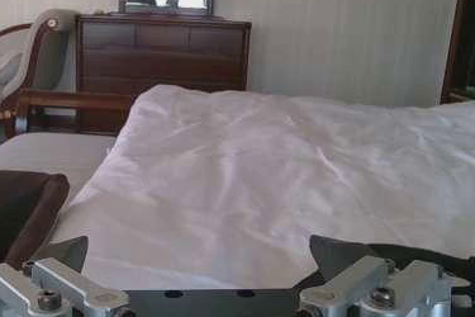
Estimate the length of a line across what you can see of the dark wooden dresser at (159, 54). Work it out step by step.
Physical size ≈ 109.9 cm
Endpoints: (76, 54), (247, 54)
Apparent size = 247 − 76 = 171 px
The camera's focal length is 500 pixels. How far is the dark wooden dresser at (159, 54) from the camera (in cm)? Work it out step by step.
Depth = focal length × physical size ÷ apparent size = 500 × 109.9 ÷ 171 = 321.3 cm
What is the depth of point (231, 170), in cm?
91.6
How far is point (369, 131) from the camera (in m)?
1.33
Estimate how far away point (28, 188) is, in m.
0.70
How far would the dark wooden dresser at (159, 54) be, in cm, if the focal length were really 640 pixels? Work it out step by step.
Depth = focal length × physical size ÷ apparent size = 640 × 109.9 ÷ 171 = 411.3 cm
